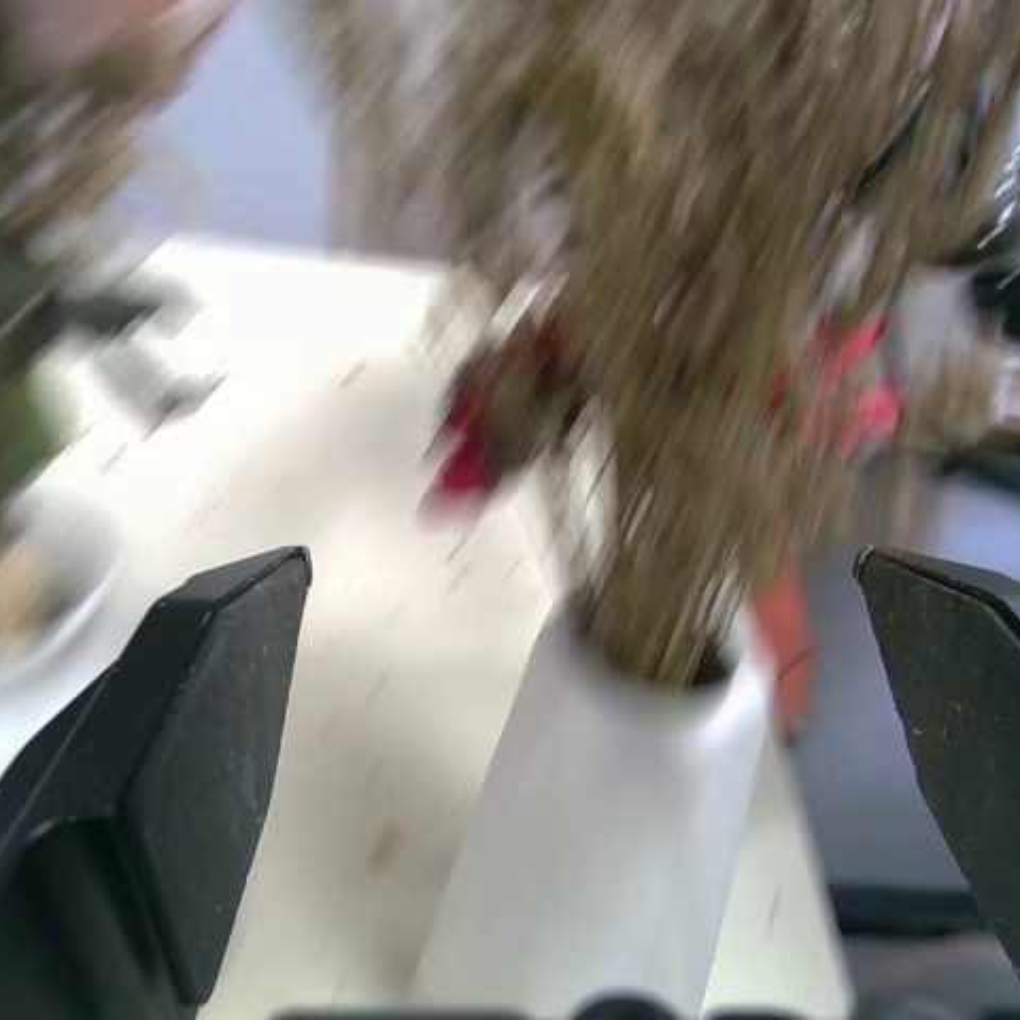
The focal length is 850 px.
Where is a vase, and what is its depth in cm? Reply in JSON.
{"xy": [598, 831], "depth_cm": 16.2}
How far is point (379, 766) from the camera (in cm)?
29.7
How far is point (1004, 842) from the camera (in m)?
0.075
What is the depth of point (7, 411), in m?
0.171
